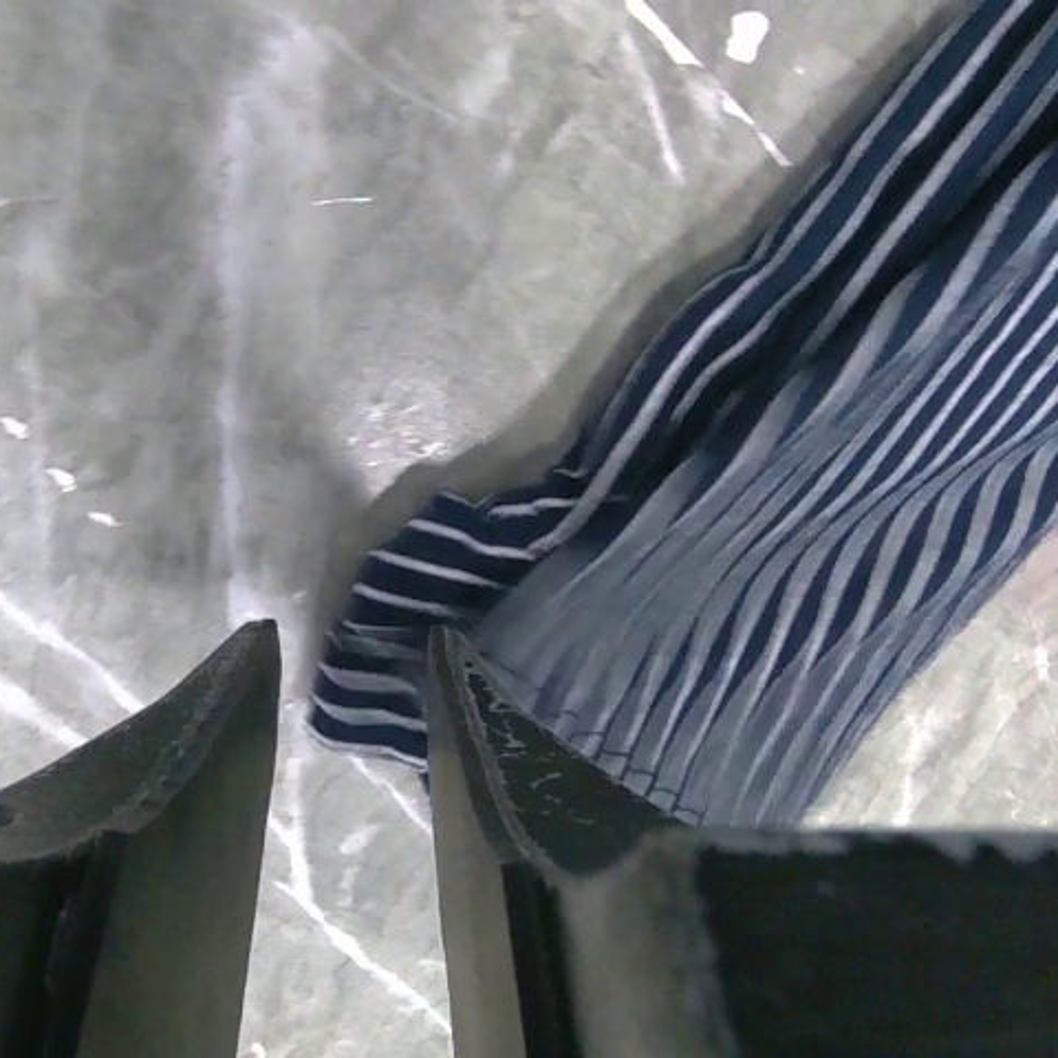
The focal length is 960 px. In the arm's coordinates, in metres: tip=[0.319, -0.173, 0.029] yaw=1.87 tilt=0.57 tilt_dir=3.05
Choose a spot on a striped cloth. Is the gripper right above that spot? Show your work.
Striped cloth: pixel (995, 303)
Where the gripper would land: (331, 595)
Gap right in the picture ≈ 0.109 m
Gap up in the picture ≈ 0.051 m
Picture right, in the arm's axes = (cos(yaw), sin(yaw)) = (cos(1.87), sin(1.87)) = (-0.295, 0.956)
Picture up, in the arm's axes = (-sin(yaw), cos(yaw)) = (-0.956, -0.295)
Move = gap right × picture right + gap up × picture up = 0.109 × (-0.295, 0.956) + 0.051 × (-0.956, -0.295) = (-0.081, 0.089) m
Target = tip + move = (0.319, -0.173) + (-0.081, 0.089) = (0.238, -0.084) m
Distance to move = √((-0.081)² + 0.089²) = 0.120 m
Lined up (within 0.02 m)? 0.120 ≥ 0.02, so no
